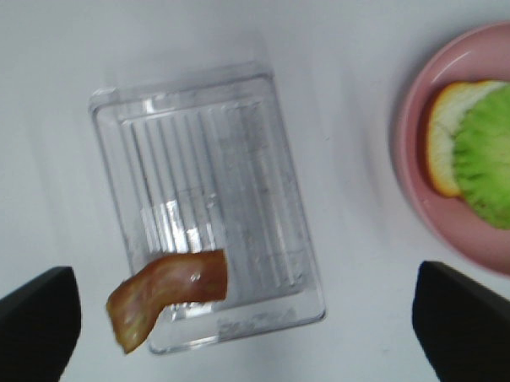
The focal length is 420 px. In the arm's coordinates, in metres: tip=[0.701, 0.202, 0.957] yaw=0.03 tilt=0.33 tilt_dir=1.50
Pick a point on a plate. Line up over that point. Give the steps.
Plate: pixel (483, 54)
Going straight down, the gripper lands at: (231, 211)
Gap right in the image ≈ 0.205 m
Gap up in the image ≈ 0.133 m
Image right, in the arm's axes = (cos(yaw), sin(yaw)) = (cos(0.03), sin(0.03)) = (1.000, 0.030)
Image up, in the arm's axes = (-sin(yaw), cos(yaw)) = (-0.030, 1.000)
Move = gap right × image right + gap up × image up = 0.205 × (1.000, 0.030) + 0.133 × (-0.030, 1.000) = (0.201, 0.139) m
Goal = tip + move = (0.701, 0.202) + (0.201, 0.139) = (0.902, 0.341) m
Length of the move = √(0.201² + 0.139²) = 0.244 m
Lined up before the move (within 0.02 m)? 0.244 ≥ 0.02, so no
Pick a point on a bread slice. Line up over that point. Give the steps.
Bread slice: pixel (459, 96)
Going straight down, the gripper lands at: (231, 211)
Gap right in the image ≈ 0.180 m
Gap up in the image ≈ 0.097 m
Image right, in the arm's axes = (cos(yaw), sin(yaw)) = (cos(0.03), sin(0.03)) = (1.000, 0.030)
Image up, in the arm's axes = (-sin(yaw), cos(yaw)) = (-0.030, 1.000)
Move = gap right × image right + gap up × image up = 0.180 × (1.000, 0.030) + 0.097 × (-0.030, 1.000) = (0.177, 0.102) m
Goal = tip + move = (0.701, 0.202) + (0.177, 0.102) = (0.878, 0.304) m
Length of the move = √(0.177² + 0.102²) = 0.204 m
Lined up before the move (within 0.02 m)? 0.204 ≥ 0.02, so no
